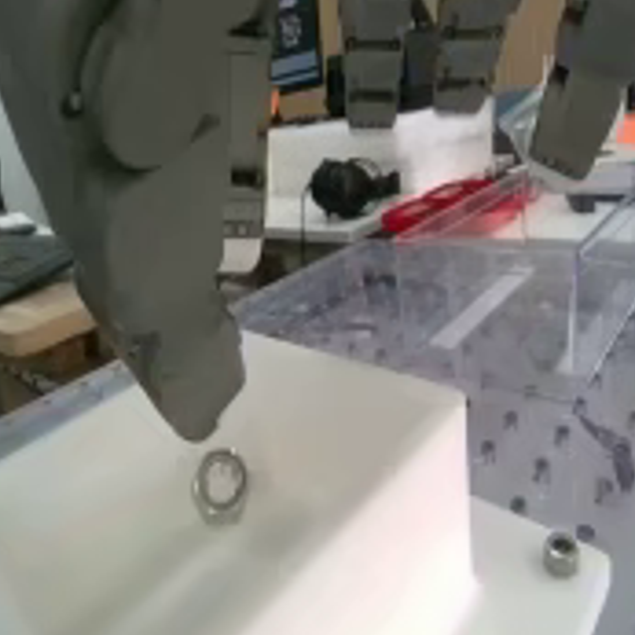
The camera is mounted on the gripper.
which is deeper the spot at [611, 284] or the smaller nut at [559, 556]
The spot at [611, 284].
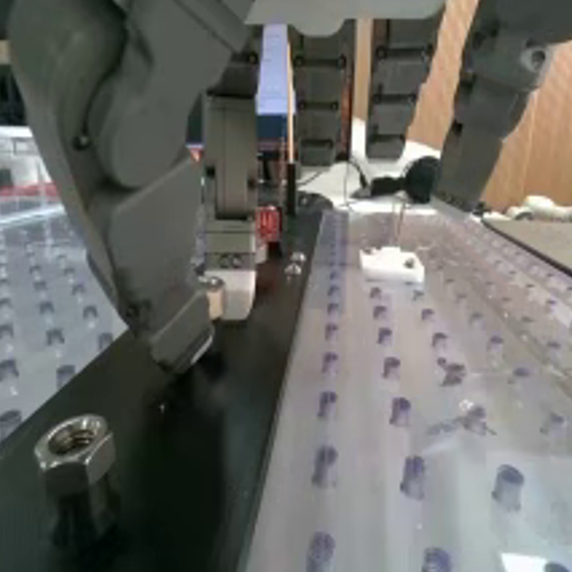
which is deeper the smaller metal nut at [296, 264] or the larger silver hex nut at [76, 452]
The smaller metal nut.
